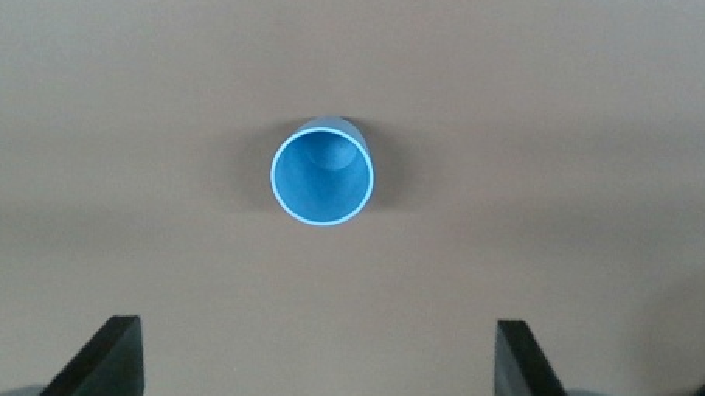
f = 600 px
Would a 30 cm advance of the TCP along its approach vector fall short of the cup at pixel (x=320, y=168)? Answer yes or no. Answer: yes
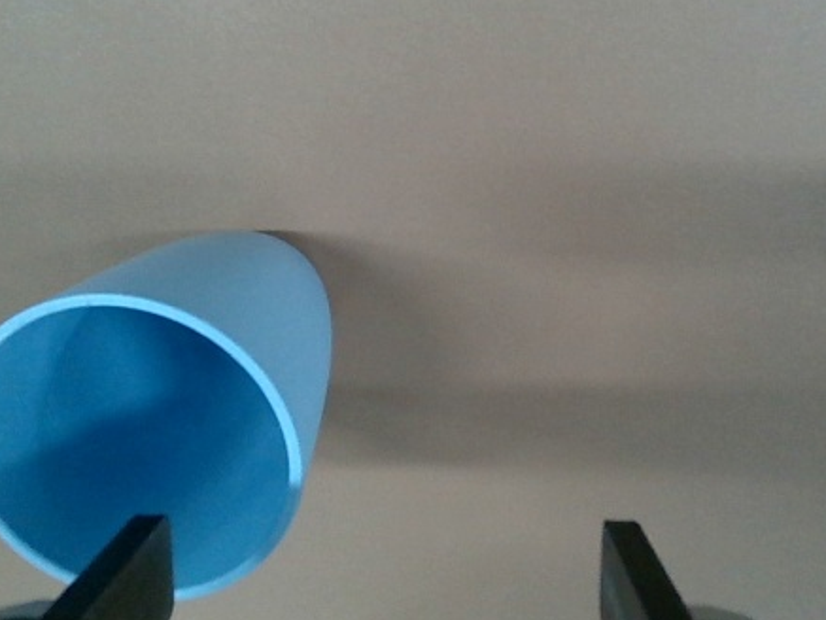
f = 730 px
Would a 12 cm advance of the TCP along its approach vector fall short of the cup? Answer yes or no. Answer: no
